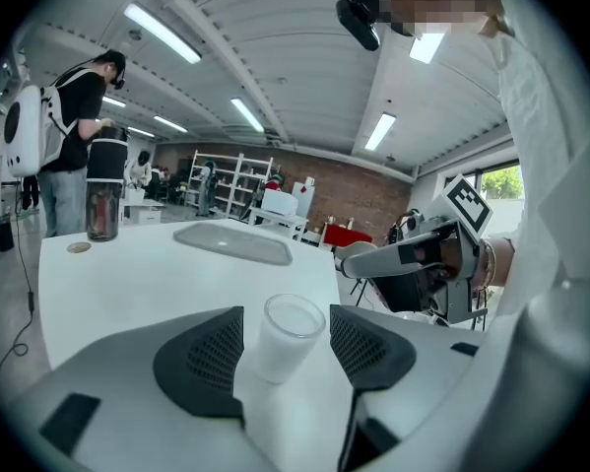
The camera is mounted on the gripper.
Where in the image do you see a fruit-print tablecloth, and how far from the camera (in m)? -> There isn't a fruit-print tablecloth in this view.
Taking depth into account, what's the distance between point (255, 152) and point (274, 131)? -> 0.99 meters
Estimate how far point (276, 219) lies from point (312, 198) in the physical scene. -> 2.46 meters
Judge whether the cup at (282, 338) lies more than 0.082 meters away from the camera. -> Yes
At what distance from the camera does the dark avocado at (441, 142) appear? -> This image doesn't seem to have a dark avocado in it.
